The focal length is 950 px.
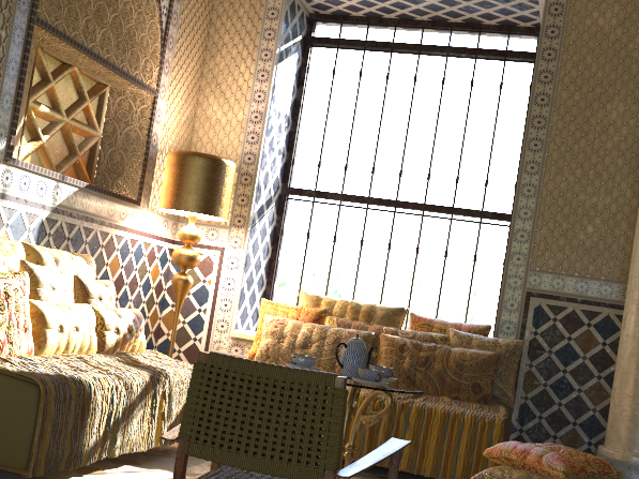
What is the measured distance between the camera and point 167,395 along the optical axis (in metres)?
7.64

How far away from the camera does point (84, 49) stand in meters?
8.25

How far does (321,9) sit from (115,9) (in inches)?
132

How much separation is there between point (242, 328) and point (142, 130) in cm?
257

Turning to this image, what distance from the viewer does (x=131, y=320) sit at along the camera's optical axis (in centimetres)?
816

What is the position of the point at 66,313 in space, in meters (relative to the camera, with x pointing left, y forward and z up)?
(1.92, 7.12, -0.56)

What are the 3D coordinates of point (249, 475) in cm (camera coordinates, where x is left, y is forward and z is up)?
(31, 421, -105)

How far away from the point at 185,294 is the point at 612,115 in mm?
4691

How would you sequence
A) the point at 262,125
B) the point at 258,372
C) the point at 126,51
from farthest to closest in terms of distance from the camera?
the point at 262,125 → the point at 126,51 → the point at 258,372

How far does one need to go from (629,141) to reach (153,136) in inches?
190

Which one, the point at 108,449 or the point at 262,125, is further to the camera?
the point at 262,125

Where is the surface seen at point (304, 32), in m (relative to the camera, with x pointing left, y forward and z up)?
(0.19, 11.54, 2.50)

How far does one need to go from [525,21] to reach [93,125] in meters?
4.98

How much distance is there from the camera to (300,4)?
11242 millimetres

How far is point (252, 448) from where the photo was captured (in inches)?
142

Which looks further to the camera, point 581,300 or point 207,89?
point 207,89

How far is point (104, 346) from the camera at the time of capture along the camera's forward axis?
25.2 ft

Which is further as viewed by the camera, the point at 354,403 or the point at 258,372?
the point at 354,403

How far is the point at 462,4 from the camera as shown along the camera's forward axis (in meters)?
10.6

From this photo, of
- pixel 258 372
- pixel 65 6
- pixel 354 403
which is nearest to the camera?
pixel 258 372

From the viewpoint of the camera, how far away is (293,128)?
11.5 metres

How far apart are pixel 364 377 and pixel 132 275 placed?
4.07m

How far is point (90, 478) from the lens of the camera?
6.58 metres
